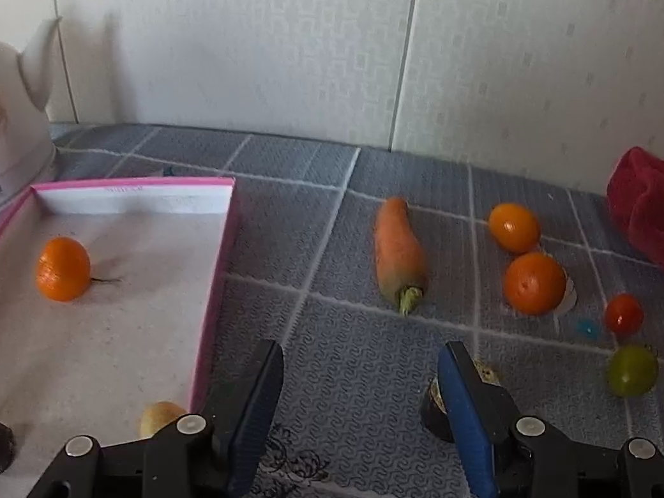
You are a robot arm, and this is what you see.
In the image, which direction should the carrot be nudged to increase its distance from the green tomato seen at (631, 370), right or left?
left
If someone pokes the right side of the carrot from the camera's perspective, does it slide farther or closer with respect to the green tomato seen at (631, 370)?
farther
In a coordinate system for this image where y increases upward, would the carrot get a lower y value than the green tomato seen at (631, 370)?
no
